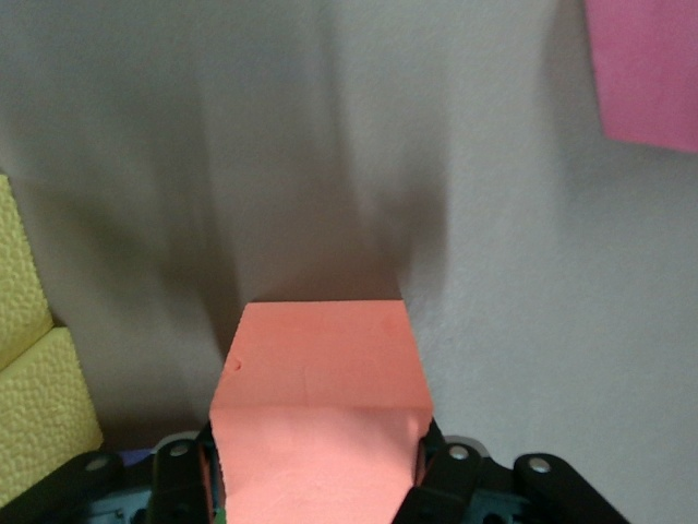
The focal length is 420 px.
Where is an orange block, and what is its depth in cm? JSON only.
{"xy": [323, 382], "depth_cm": 12.1}
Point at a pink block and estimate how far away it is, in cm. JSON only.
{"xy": [650, 71], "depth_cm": 12.5}
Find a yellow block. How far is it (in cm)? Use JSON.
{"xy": [34, 405], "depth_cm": 15.1}
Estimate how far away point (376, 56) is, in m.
0.134
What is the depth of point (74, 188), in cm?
14.7
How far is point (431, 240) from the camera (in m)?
0.158
